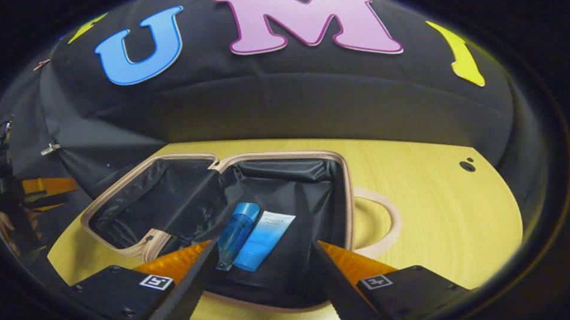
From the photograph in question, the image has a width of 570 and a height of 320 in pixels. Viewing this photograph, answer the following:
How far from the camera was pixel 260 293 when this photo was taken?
16.2cm

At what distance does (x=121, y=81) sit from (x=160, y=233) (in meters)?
0.525

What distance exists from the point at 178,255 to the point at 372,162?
410 millimetres

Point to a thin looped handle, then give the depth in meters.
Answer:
(383, 221), 0.254 meters

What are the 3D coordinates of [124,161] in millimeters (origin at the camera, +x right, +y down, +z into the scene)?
(-669, -12, 579)

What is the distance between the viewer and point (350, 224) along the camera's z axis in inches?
7.21

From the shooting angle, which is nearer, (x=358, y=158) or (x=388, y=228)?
(x=388, y=228)

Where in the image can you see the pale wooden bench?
(444, 218)

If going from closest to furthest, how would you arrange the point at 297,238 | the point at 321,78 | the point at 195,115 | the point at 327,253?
the point at 327,253, the point at 297,238, the point at 321,78, the point at 195,115

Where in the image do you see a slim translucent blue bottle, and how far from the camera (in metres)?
(237,234), 0.239 metres

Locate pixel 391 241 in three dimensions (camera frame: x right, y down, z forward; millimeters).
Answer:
(126, 100, 171)

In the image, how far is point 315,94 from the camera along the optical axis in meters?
0.399

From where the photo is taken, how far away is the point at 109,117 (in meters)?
0.448

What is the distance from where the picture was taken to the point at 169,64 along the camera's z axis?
0.343 metres

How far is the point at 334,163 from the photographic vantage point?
0.315 m

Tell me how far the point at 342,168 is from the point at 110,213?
45.0 cm

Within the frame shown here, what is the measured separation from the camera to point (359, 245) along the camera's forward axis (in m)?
0.223

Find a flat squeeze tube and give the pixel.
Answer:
(263, 240)

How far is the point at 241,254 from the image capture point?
20.8 centimetres

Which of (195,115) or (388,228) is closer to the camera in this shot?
(388,228)

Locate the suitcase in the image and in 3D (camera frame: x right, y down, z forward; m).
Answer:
(163, 194), at (-0.230, 0.072, 0.300)

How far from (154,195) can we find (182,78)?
0.324 metres
